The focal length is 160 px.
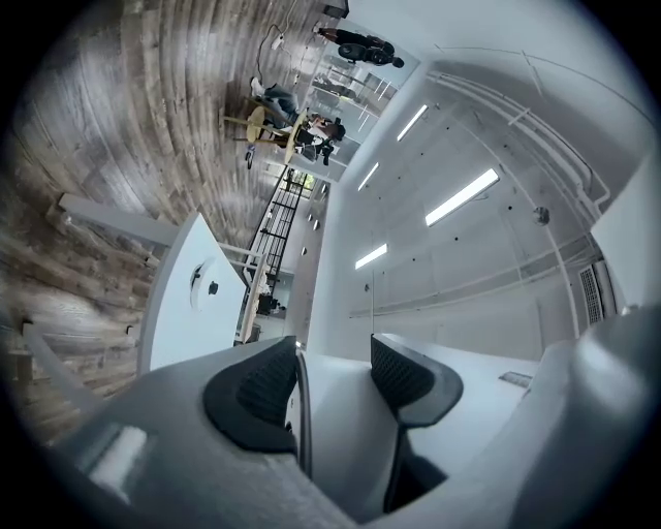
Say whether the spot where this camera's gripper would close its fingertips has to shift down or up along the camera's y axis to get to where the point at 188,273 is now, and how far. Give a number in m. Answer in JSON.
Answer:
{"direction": "up", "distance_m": 0.031}

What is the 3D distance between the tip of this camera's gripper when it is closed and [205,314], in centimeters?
45.2

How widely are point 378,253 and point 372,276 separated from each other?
4.354ft

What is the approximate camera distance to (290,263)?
6420 millimetres

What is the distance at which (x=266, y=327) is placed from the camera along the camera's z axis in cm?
701.7

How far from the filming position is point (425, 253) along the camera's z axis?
2.83 m

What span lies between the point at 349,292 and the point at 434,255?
275.3 centimetres

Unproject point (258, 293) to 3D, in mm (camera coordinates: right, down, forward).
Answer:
(-975, 428, 1936)

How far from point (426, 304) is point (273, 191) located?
5287 mm

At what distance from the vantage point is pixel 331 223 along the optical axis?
210.52 inches

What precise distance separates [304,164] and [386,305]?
582.4cm

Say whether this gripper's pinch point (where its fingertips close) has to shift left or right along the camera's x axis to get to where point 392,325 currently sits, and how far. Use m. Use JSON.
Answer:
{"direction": "right", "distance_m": 1.228}

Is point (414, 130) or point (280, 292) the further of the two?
point (280, 292)

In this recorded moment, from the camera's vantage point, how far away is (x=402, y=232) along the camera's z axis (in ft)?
12.02

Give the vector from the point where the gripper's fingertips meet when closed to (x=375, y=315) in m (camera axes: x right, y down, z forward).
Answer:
(1.012, 1.217, 3.376)

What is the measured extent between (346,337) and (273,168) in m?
5.08

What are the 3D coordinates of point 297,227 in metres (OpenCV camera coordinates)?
(-1.479, -1.480, 6.576)

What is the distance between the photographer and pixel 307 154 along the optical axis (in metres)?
1.95

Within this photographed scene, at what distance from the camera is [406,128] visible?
302.8 centimetres

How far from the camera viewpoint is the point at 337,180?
6110 mm

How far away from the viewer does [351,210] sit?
587.9 cm

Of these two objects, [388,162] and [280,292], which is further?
[280,292]

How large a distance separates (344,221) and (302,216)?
2.14m

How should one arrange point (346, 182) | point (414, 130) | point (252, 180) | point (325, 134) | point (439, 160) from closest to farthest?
point (325, 134), point (252, 180), point (439, 160), point (414, 130), point (346, 182)

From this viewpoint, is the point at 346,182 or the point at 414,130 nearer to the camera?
the point at 414,130

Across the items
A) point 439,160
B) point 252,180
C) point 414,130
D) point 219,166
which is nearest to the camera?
point 219,166

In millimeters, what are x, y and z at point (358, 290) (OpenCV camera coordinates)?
(808, 876, 4603)
